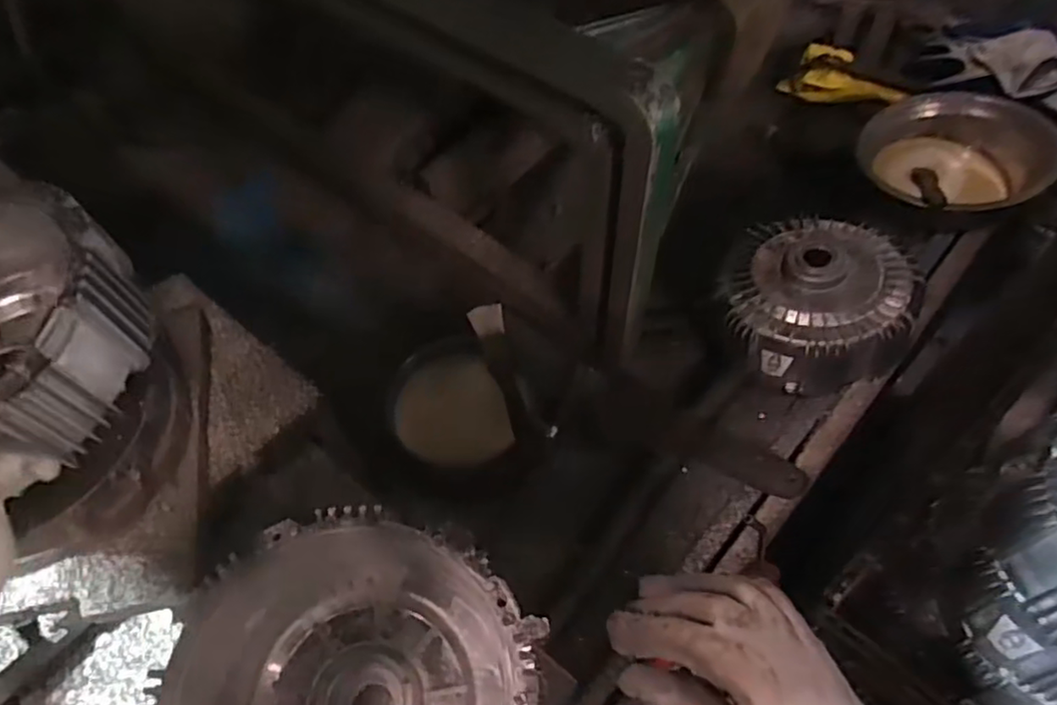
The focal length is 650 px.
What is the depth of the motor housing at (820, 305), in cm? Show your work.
Endpoints: (717, 293), (924, 293)
Real size ≈ 20.7 cm
Size in pixels = 924 − 717 = 207 px
Depth = focal length × real size ÷ size in pixels = 650 × 20.7 ÷ 207 = 65.0 cm
